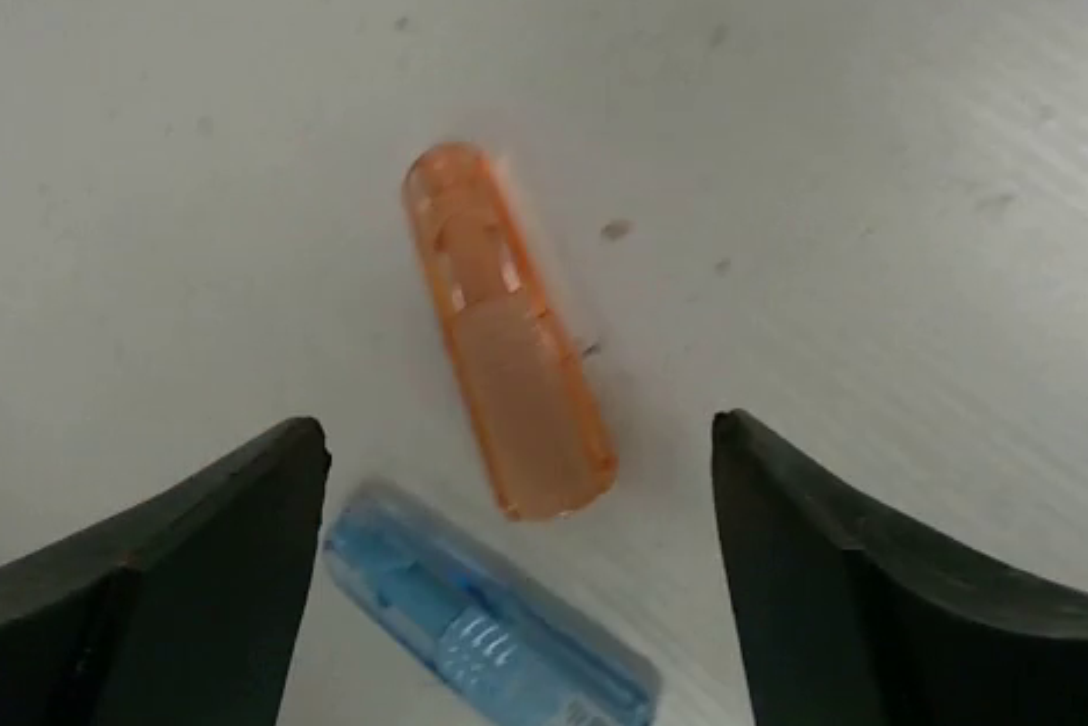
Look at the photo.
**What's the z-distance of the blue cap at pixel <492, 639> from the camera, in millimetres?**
About 203 mm.

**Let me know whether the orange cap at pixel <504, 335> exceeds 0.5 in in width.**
Yes.

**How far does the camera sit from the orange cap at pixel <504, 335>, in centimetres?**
About 19.6 cm.

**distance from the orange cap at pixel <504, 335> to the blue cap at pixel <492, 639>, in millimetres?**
About 68 mm.

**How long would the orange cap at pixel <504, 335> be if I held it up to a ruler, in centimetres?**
About 8.5 cm.

